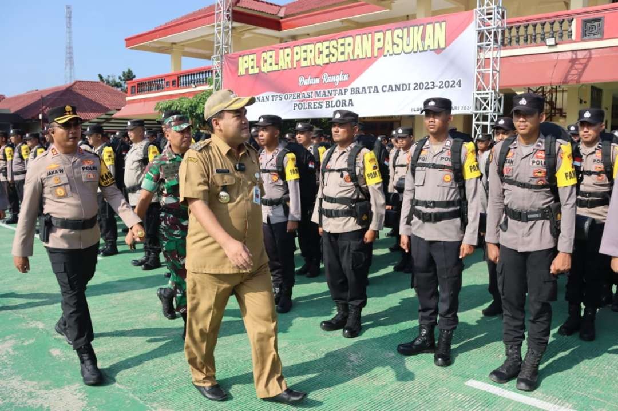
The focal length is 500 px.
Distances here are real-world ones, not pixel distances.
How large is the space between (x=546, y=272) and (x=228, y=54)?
13049 millimetres

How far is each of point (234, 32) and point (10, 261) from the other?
17120 millimetres

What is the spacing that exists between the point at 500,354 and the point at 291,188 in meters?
2.43

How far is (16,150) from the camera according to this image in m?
10.2

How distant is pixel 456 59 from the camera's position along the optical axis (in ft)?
31.6

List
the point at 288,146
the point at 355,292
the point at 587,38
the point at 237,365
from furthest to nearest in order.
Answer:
1. the point at 587,38
2. the point at 288,146
3. the point at 355,292
4. the point at 237,365

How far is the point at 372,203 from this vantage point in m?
4.28

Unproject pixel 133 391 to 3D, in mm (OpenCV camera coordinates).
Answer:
(-1176, 1242, 3311)

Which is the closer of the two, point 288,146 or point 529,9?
point 288,146

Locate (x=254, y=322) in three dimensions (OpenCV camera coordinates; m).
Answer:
(-0.34, 0.72, 3.04)

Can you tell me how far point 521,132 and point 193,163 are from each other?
7.42ft

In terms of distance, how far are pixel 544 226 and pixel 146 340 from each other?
3287 millimetres

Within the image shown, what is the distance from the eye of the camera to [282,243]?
521 centimetres

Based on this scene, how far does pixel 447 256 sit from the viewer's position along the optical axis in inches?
149

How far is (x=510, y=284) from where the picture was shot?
3555mm

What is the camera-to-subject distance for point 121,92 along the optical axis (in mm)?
38781

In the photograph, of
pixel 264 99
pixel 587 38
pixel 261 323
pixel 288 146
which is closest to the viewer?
pixel 261 323

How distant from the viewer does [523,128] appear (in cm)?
345

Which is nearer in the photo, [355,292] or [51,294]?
[355,292]

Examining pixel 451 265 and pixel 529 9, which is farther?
pixel 529 9

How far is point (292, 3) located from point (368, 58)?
12806mm

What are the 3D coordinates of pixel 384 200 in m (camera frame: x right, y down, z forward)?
(0.65, -0.04, 4.28)

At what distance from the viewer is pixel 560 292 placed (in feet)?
18.4
